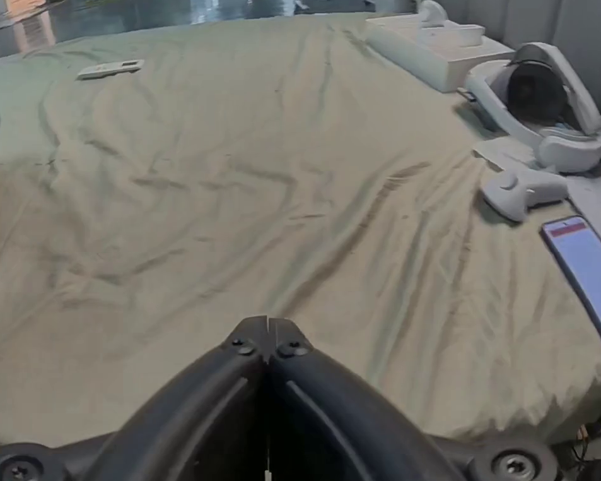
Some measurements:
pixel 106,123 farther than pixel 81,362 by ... 9.9 inches
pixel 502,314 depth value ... 11.6 inches
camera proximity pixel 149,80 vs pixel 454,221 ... Pixel 454,221
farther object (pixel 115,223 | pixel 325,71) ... Pixel 325,71
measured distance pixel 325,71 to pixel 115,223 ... 19.1 inches
